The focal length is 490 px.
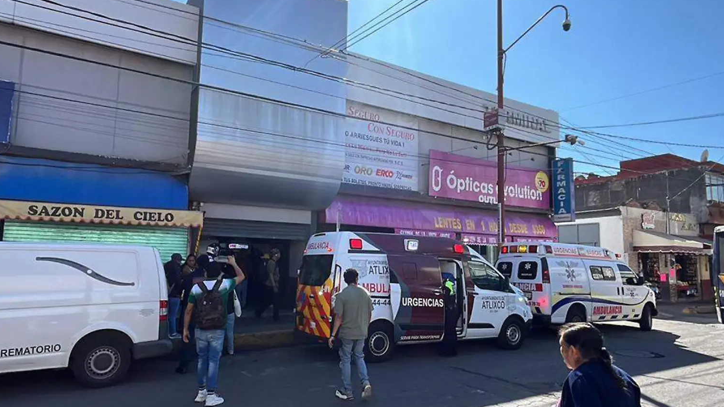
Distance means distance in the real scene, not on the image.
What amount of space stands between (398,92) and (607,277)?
8.77 meters

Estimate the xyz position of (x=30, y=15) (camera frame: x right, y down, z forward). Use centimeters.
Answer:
(-761, -431, 1121)

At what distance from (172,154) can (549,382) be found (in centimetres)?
1040

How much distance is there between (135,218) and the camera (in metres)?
11.4

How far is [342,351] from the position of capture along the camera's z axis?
259 inches

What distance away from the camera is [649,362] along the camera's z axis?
9420 mm

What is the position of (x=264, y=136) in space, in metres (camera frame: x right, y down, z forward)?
(-2.63, -1.80, 13.15)

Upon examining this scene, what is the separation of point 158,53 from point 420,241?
27.4 feet

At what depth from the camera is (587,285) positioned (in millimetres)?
12680

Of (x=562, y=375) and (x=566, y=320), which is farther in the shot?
(x=566, y=320)

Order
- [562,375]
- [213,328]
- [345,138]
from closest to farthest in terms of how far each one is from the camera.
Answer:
[213,328] → [562,375] → [345,138]

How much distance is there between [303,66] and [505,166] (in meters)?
9.74

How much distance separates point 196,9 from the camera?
13024mm

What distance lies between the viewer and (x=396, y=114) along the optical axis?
55.8 feet

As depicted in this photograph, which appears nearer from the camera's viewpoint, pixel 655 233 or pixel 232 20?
pixel 232 20

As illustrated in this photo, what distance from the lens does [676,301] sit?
24.4m

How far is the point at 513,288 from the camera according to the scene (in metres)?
10.9

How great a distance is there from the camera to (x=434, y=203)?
685 inches

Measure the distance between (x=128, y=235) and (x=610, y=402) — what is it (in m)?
11.7

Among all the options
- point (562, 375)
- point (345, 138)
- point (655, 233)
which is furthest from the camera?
point (655, 233)

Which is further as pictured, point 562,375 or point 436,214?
point 436,214

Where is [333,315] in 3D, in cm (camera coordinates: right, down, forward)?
(-39, 152, 659)

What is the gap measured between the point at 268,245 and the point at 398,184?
485 centimetres
